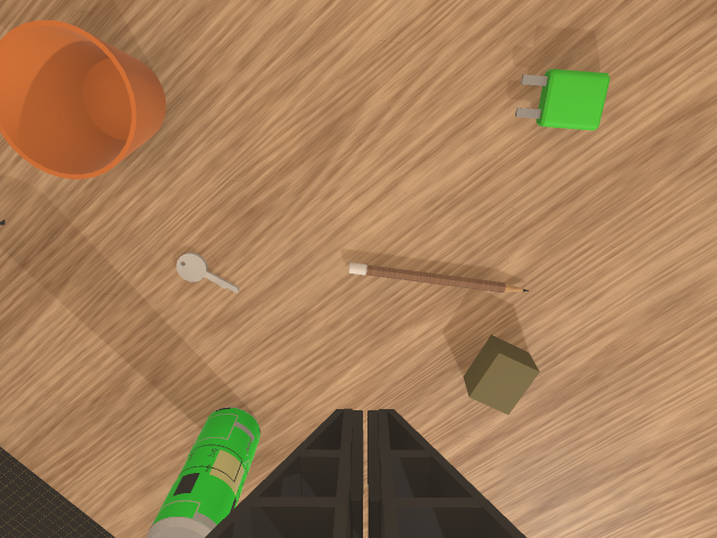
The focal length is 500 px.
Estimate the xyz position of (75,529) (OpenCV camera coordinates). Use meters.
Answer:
(-1.022, 0.941, 1.793)

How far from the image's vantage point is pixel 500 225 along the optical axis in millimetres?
395

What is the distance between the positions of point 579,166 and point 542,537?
0.375 meters

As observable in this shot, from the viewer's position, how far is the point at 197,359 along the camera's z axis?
45.0 cm

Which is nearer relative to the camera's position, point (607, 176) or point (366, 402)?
point (607, 176)

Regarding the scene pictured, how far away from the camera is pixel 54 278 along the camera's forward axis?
16.87 inches

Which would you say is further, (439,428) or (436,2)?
(439,428)

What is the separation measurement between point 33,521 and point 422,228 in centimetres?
208.0

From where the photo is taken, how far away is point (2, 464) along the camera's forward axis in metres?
1.702

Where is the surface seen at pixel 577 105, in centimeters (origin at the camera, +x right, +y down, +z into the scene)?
(15.2, -11.3, 34.5)

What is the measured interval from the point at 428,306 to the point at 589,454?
21.8cm

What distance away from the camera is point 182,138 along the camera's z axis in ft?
1.254

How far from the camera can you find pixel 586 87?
341mm

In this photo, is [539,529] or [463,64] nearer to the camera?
[463,64]

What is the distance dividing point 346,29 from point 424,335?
25.0 cm

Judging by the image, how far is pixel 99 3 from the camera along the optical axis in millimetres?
352

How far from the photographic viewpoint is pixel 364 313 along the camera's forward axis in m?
0.427
